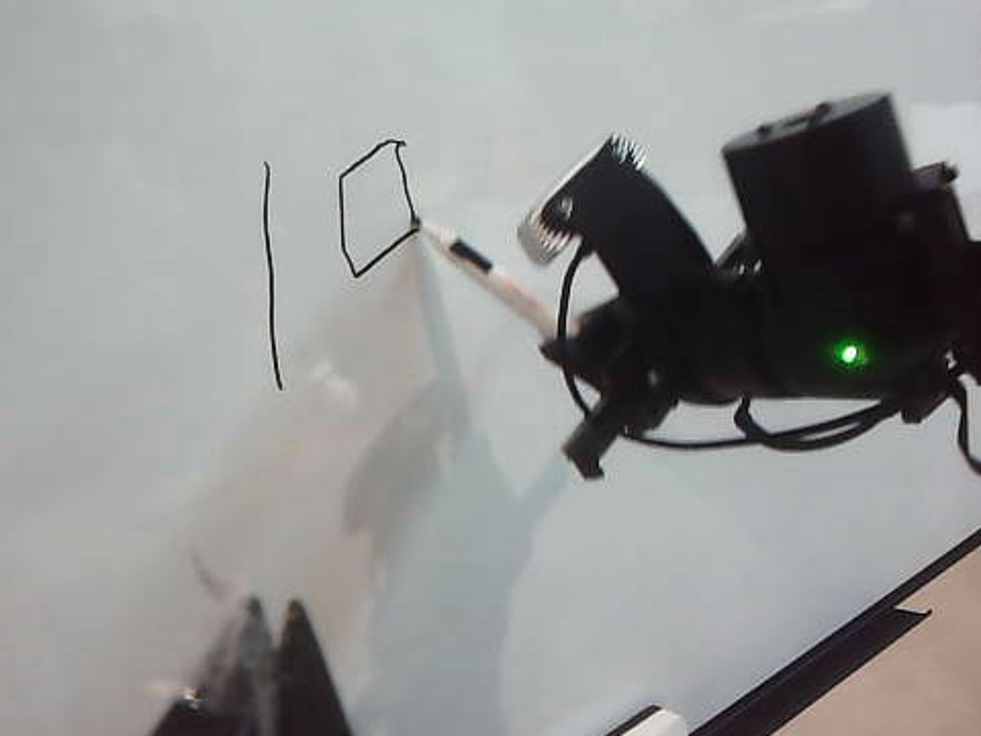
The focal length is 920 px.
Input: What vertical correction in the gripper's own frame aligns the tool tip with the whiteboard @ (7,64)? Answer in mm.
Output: 52 mm down
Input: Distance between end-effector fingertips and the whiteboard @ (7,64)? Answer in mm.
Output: about 400 mm
